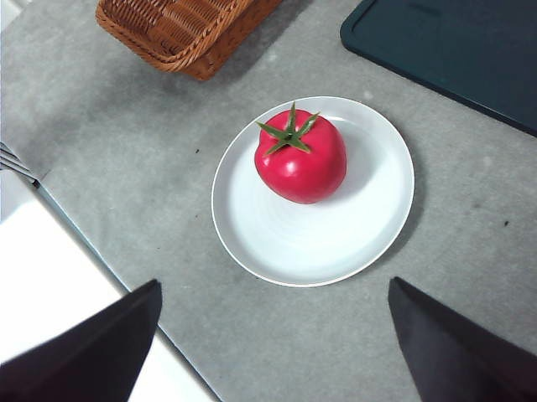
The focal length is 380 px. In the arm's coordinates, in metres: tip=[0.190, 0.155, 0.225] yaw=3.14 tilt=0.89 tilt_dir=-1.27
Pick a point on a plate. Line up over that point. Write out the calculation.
Plate: at (336, 243)
Spot straight below the gripper: (363, 348)
Error right in the image ≈ -0.014 m
Error up in the image ≈ 0.085 m
Image right, in the arm's axes = (cos(yaw), sin(yaw)) = (cos(3.14), sin(3.14)) = (-1.000, 0.002)
Image up, in the arm's axes = (-sin(yaw), cos(yaw)) = (-0.002, -1.000)
Move = error right × image right + error up × image up = -0.014 × (-1.000, 0.002) + 0.085 × (-0.002, -1.000) = (0.014, -0.085) m
Target = tip + move = (0.190, 0.155) + (0.014, -0.085) = (0.204, 0.070) m
Length of the move = √(0.014² + (-0.085)²) = 0.086 m
Lined up before moving (within 0.02 m)? 0.086 ≥ 0.02, so no
